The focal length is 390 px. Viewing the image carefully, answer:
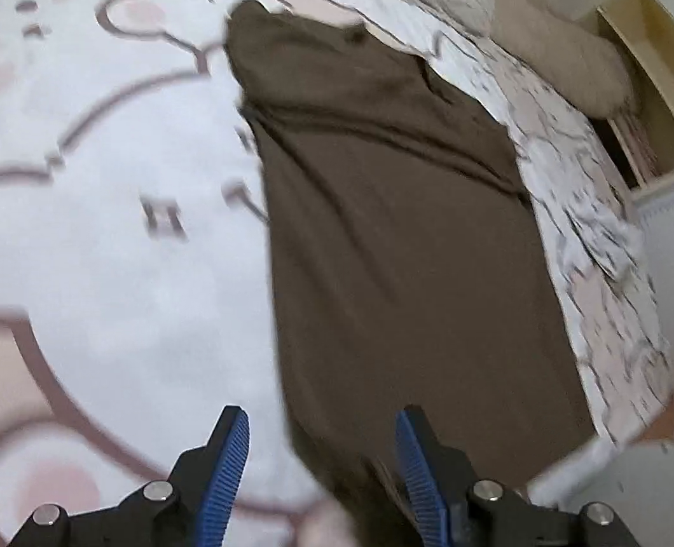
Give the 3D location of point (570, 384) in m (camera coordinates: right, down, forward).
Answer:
(0.306, 0.136, 0.425)

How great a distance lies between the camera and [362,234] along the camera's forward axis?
1.022ft

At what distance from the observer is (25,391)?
142 mm

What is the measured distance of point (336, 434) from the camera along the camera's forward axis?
237mm

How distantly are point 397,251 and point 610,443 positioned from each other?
0.456 meters

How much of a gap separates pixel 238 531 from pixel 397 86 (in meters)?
0.464

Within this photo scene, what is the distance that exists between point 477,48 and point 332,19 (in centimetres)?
45.4

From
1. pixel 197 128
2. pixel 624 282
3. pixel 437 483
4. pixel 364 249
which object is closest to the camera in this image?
pixel 437 483

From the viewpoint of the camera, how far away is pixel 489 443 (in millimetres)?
313

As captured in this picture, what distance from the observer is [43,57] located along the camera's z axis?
20.9 cm

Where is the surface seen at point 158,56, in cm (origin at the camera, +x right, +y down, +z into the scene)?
(-14.8, -19.0, 27.1)

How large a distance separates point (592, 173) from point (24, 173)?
116.1 centimetres

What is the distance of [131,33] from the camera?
264mm

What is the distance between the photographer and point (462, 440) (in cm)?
29.7

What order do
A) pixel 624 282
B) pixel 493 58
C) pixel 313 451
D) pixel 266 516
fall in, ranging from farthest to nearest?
pixel 493 58 → pixel 624 282 → pixel 313 451 → pixel 266 516

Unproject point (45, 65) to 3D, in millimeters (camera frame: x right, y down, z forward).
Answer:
(-222, -173, 208)

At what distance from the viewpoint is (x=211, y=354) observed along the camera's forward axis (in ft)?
0.693

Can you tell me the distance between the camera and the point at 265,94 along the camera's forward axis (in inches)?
11.78

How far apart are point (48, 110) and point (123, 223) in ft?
0.373

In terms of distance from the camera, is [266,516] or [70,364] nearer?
[70,364]

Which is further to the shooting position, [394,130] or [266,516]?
[394,130]

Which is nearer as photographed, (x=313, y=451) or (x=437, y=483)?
(x=437, y=483)

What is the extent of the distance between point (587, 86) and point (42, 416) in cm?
148.6
